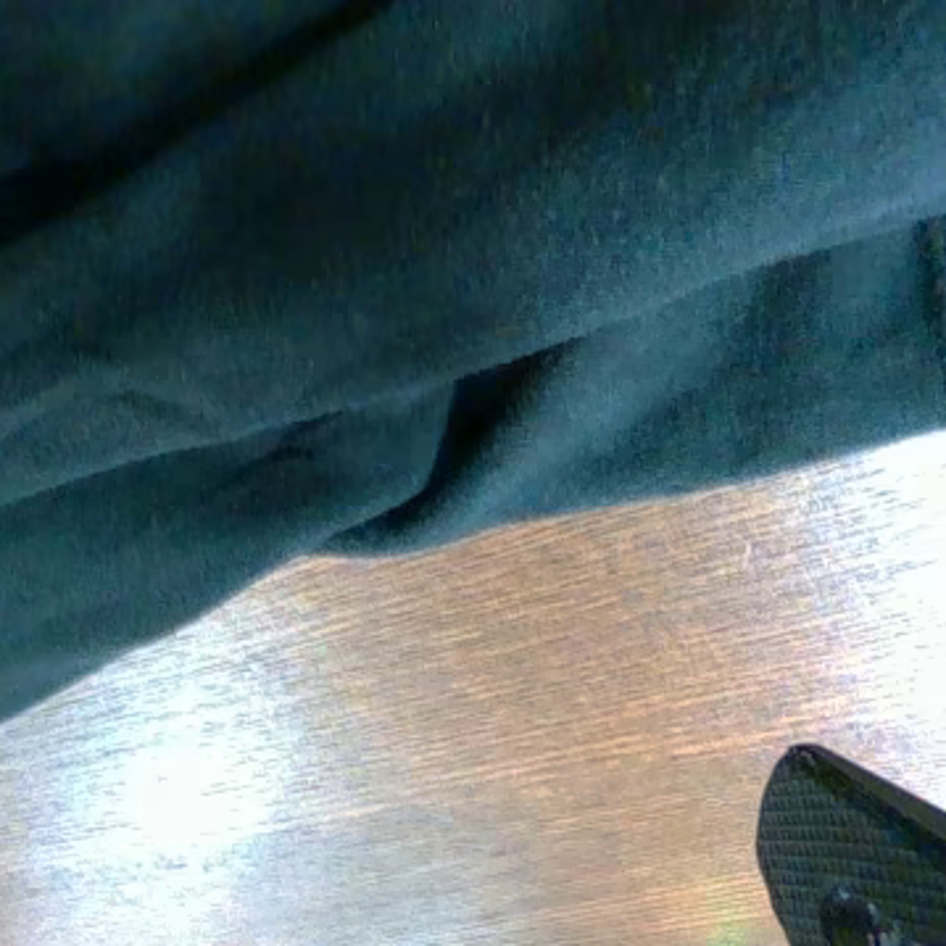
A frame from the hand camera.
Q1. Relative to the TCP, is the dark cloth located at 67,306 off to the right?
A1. No.

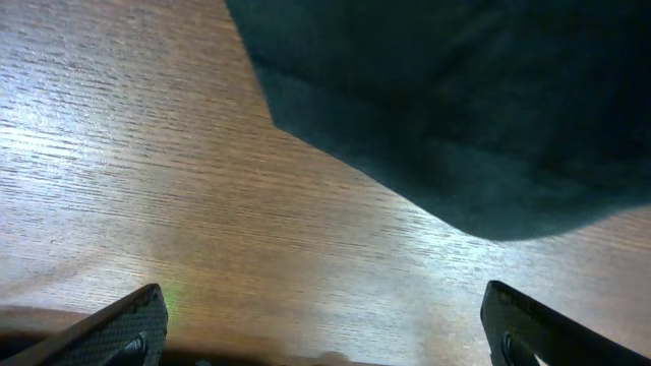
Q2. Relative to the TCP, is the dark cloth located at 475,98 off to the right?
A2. Yes.

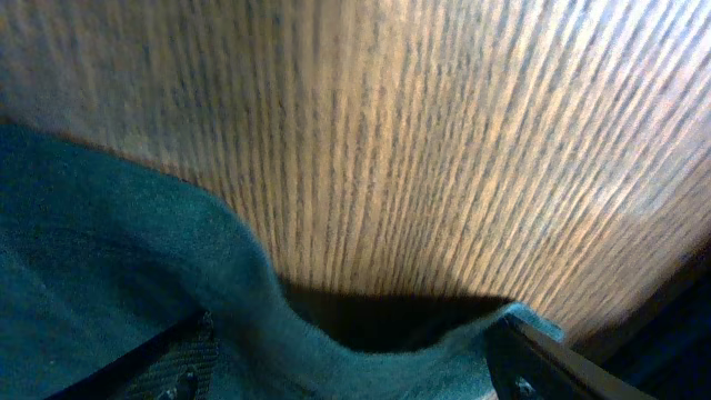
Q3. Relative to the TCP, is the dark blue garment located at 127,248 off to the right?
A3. No.

